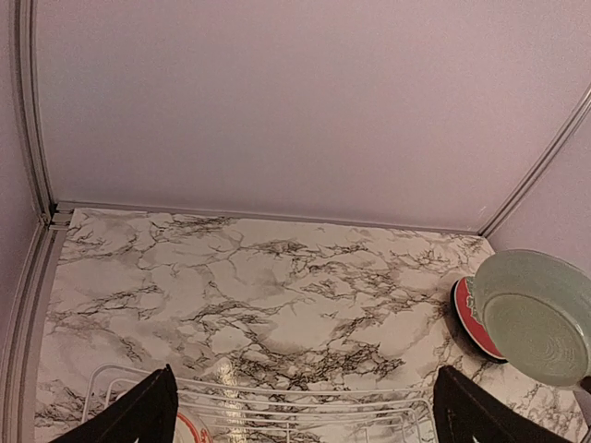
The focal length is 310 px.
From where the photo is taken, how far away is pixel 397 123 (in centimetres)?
53.8

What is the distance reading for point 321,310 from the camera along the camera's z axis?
49.6 cm

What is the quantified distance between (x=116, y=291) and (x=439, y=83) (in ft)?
2.083

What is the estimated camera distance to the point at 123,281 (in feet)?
1.324

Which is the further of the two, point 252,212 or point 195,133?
point 252,212

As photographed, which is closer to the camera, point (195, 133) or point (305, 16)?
point (305, 16)

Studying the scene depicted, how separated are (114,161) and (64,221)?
0.146m

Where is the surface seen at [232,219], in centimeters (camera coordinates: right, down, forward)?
(-12.9, -1.5, 57.2)

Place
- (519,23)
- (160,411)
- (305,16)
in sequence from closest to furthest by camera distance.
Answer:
1. (160,411)
2. (305,16)
3. (519,23)

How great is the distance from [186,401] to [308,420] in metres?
0.159

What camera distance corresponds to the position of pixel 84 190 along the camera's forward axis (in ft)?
1.535

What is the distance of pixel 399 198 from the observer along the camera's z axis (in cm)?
69.8

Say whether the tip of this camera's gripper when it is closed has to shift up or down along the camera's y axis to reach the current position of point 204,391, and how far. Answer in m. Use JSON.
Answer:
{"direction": "down", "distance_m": 0.154}

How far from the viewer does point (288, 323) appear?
0.459 metres

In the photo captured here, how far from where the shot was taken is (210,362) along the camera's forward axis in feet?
1.226

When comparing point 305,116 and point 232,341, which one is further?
point 305,116

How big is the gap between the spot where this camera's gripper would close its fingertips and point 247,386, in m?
0.323

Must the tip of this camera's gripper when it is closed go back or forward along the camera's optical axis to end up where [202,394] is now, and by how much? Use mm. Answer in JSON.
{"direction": "forward", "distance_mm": 246}

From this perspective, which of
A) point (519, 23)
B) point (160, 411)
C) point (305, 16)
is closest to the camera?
point (160, 411)

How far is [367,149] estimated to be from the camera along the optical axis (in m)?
0.568

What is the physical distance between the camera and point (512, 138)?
643mm

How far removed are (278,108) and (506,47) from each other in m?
0.466

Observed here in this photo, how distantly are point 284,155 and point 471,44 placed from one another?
403mm

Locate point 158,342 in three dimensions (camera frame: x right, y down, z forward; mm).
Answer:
(-189, 153, 364)

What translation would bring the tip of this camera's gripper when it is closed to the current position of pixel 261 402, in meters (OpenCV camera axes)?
(-0.052, 0.173, 0.264)

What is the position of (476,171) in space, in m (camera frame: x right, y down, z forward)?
(0.442, -0.142, 0.698)

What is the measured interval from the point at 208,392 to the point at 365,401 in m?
0.224
